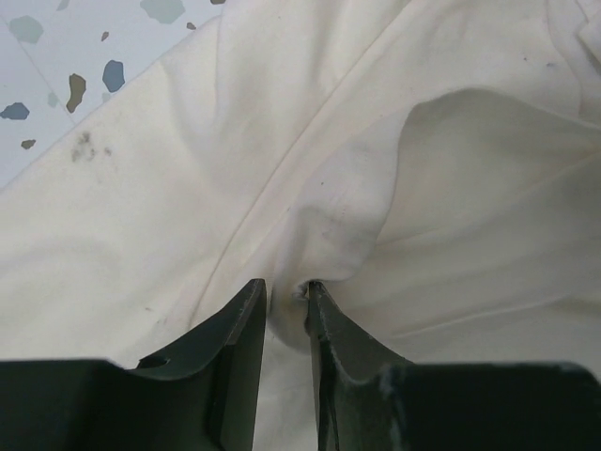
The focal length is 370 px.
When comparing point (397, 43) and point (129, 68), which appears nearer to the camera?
point (397, 43)

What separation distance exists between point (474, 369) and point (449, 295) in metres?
0.131

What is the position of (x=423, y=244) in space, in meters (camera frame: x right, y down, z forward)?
(0.049, 0.007, 0.154)

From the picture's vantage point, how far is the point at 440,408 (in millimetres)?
31

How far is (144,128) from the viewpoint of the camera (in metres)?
0.178

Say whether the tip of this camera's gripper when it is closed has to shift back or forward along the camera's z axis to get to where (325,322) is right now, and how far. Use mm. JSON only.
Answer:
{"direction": "back", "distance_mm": 49}

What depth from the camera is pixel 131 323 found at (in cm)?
18.3

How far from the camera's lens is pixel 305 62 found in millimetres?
154

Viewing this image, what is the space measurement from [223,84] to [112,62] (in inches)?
2.89

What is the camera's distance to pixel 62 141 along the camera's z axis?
0.180m

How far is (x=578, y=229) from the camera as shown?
0.491 feet

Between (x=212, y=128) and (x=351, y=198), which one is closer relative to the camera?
(x=351, y=198)

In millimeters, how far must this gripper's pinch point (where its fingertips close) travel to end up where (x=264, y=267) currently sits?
20

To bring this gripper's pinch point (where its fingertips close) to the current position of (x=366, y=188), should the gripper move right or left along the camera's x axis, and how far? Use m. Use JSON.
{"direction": "right", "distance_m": 0.031}

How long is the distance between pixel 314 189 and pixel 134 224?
9.5 cm

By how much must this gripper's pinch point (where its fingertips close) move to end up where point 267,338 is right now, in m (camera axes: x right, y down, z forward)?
(-0.010, 0.026, 0.020)

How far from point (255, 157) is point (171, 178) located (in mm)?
47

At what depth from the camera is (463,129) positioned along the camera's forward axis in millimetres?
155

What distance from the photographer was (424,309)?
15.7cm

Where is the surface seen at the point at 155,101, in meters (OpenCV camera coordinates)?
(-0.074, -0.062, 0.178)

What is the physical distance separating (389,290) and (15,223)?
0.192 meters

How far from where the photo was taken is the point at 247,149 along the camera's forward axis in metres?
0.162

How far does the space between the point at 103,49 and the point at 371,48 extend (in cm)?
13.4

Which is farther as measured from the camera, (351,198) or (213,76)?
(213,76)

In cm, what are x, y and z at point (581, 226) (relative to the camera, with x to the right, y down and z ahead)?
(11.4, -0.1, 15.0)
